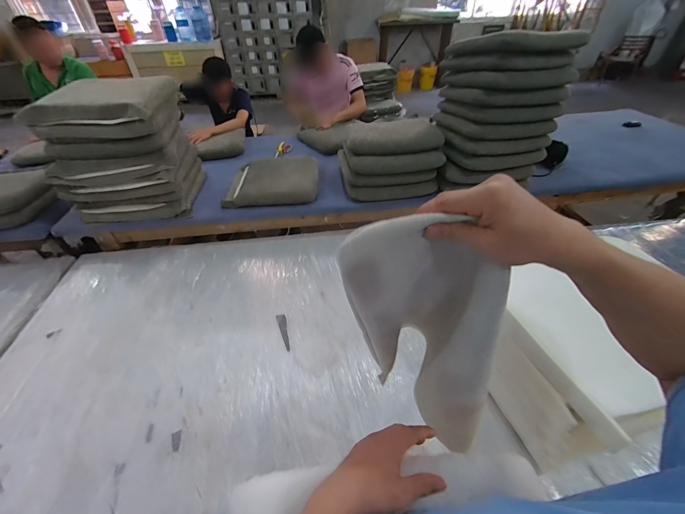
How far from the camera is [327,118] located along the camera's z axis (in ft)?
7.626

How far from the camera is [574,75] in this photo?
4.111 feet

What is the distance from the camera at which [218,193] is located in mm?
1542

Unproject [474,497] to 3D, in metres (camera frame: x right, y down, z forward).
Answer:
(0.175, 0.318, 0.403)

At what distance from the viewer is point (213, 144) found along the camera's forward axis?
180.1 centimetres

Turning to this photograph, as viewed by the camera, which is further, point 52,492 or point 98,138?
point 98,138

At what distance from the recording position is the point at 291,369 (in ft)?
3.193

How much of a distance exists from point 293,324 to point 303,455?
41.8 cm

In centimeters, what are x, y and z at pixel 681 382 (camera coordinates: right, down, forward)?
(35.1, 13.1, 31.5)

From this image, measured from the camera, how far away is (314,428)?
844 mm

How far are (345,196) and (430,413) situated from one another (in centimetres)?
110.2

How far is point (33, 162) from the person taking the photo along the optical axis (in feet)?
6.367

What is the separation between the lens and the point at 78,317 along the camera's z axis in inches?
45.34

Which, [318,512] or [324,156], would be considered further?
[324,156]

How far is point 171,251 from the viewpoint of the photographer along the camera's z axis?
138.7cm

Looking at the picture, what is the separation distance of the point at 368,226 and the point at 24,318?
1.487 meters

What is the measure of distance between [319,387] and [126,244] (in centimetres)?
124.3

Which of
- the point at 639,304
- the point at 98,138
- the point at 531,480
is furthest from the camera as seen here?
the point at 98,138

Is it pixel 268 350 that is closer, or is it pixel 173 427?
pixel 173 427

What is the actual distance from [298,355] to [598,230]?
58.04 inches

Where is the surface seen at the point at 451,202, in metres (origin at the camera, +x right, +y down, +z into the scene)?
(0.114, -0.057, 0.319)

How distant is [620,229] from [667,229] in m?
0.186

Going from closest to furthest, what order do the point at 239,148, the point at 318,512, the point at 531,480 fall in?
the point at 318,512
the point at 531,480
the point at 239,148
